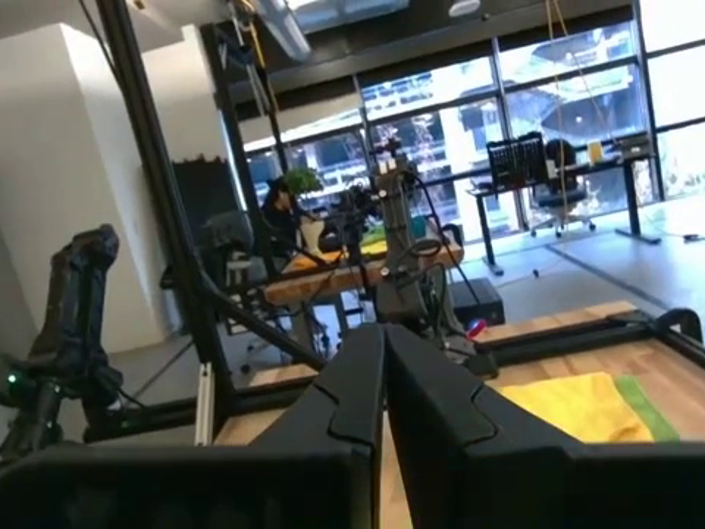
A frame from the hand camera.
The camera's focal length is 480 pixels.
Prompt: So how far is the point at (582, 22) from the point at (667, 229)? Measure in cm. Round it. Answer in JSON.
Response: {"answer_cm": 209}

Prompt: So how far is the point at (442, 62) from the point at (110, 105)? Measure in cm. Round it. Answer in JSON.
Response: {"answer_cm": 306}

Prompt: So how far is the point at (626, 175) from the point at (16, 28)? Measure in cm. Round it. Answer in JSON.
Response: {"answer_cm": 547}

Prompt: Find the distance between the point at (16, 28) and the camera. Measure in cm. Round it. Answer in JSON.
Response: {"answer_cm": 375}

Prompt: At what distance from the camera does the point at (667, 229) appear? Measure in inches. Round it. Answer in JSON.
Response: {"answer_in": 173}

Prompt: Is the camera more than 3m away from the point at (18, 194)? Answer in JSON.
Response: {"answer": true}

